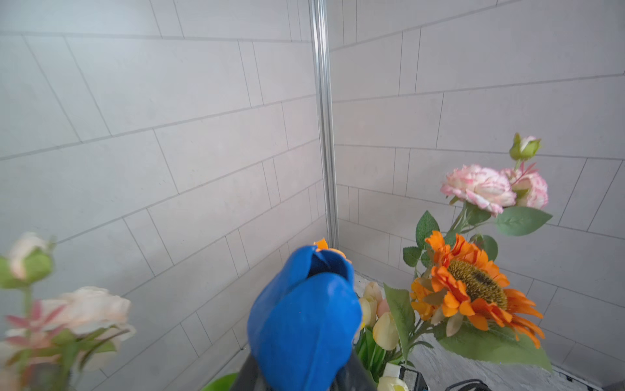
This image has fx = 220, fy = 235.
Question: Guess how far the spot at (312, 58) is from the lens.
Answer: It's 584 mm away.

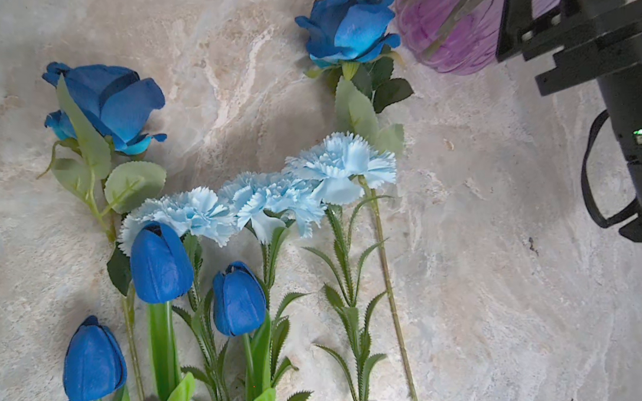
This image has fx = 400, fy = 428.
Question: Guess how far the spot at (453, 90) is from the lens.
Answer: It's 365 mm away.

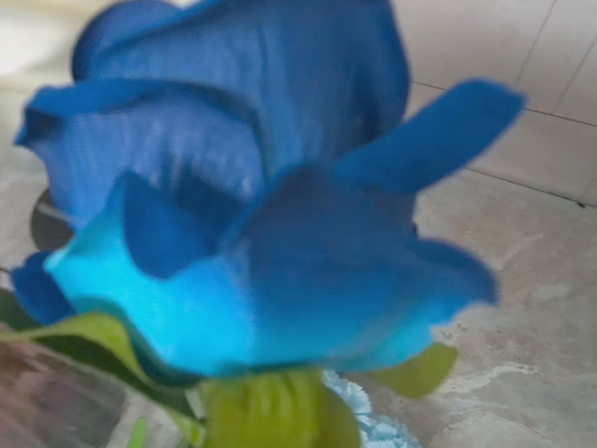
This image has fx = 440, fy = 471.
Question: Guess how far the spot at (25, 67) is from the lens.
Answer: It's 66 mm away.

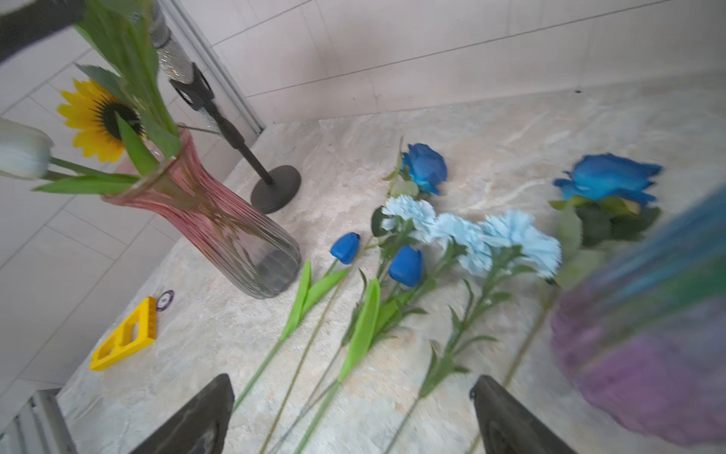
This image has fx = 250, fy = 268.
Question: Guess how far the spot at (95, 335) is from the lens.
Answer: It's 546 mm away.

